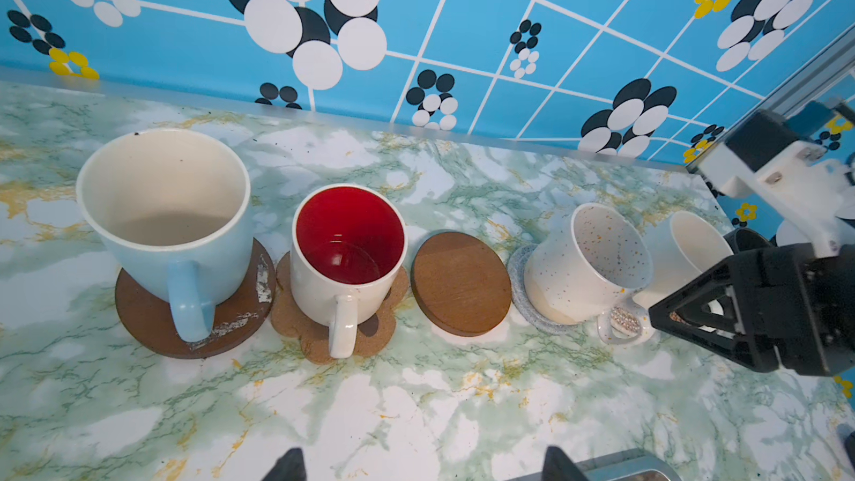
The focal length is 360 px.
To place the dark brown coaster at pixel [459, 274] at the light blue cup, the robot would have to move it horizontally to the left in the image.
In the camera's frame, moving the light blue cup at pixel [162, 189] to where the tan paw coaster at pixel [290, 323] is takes 66 millimetres right, 96 millimetres down and 63 millimetres forward.
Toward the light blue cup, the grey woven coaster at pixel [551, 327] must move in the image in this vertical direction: up.
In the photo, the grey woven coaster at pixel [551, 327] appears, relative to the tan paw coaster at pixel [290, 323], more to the right.
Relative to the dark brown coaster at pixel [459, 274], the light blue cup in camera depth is closer.
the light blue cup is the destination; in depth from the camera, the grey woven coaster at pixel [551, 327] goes closer
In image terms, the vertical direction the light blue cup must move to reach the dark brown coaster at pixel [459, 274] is down.
